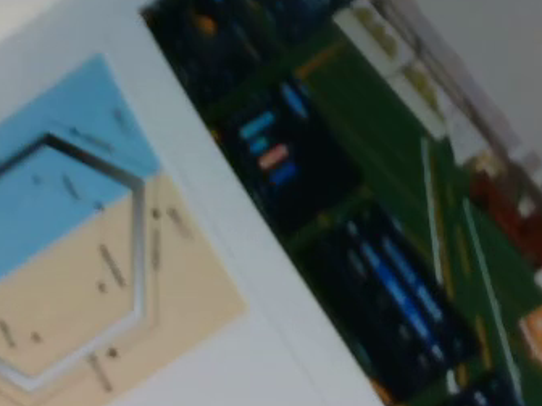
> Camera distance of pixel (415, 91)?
Depth: 180 millimeters.
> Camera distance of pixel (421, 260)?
Depth: 172 millimeters.
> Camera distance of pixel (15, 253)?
Depth: 197 millimeters.
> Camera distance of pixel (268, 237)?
Depth: 182 millimeters.
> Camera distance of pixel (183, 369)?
Depth: 181 millimeters.
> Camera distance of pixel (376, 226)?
Depth: 176 millimeters.
